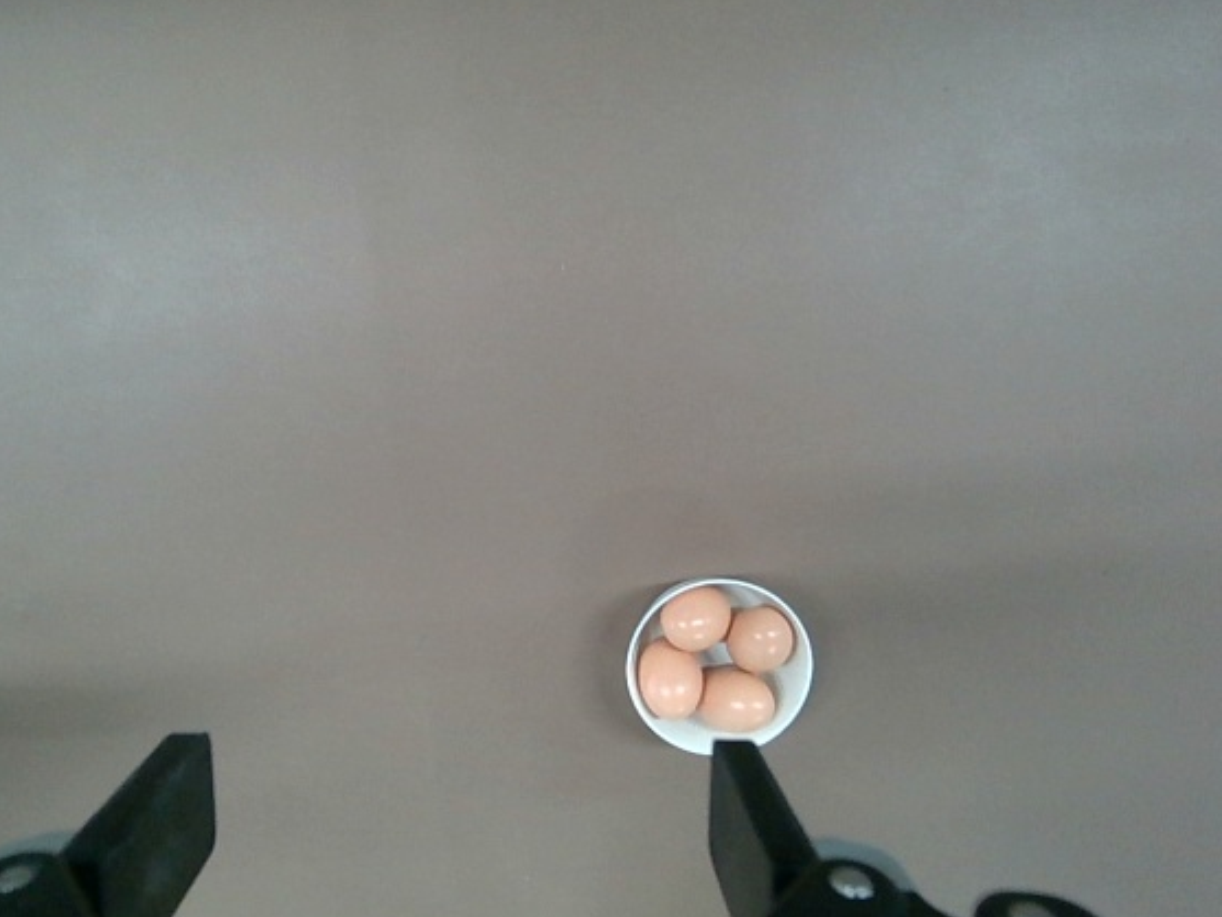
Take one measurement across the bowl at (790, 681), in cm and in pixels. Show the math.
Actual size ≈ 12.1 cm
Edges: (629, 682), (809, 645)
Size in the image = √((809 − 629)² + (682 − 645)²) = 184 px
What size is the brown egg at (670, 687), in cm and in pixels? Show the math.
Actual size ≈ 4.6 cm
Edges: (670, 646), (670, 718)
Size in the image = 718 − 646 = 72 px
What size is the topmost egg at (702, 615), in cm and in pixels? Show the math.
Actual size ≈ 4.5 cm
Edges: (668, 636), (726, 601)
Size in the image = √((726 − 668)² + (636 − 601)²) = 68 px
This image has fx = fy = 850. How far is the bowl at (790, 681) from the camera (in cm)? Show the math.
Distance from the camera = focal length × actual size ÷ size in the image = 850 × 12.1 ÷ 184 = 55.9 cm
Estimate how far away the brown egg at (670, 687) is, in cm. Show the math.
Distance from the camera = focal length × actual size ÷ size in the image = 850 × 4.6 ÷ 72 = 54.3 cm
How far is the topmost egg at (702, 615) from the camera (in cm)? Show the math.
Distance from the camera = focal length × actual size ÷ size in the image = 850 × 4.5 ÷ 68 = 56.2 cm
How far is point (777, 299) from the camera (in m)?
0.557
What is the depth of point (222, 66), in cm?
54.8
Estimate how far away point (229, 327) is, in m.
0.571
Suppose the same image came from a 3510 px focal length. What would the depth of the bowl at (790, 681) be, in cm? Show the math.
Distance from the camera = focal length × actual size ÷ size in the image = 3510 × 12.1 ÷ 184 = 230.8 cm
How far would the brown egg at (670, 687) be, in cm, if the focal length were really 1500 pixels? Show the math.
Distance from the camera = focal length × actual size ÷ size in the image = 1500 × 4.6 ÷ 72 = 95.8 cm
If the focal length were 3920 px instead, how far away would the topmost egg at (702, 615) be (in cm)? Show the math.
Distance from the camera = focal length × actual size ÷ size in the image = 3920 × 4.5 ÷ 68 = 259.4 cm
